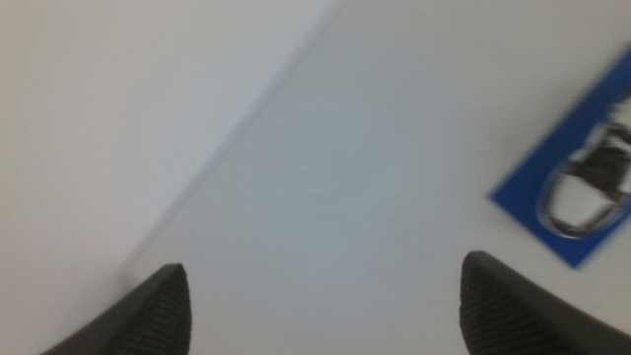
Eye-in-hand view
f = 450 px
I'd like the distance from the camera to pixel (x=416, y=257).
45.5 cm

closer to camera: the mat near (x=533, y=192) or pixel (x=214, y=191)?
the mat near (x=533, y=192)

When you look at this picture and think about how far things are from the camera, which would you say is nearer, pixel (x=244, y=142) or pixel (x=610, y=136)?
pixel (x=610, y=136)

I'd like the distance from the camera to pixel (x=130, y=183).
54.2 cm

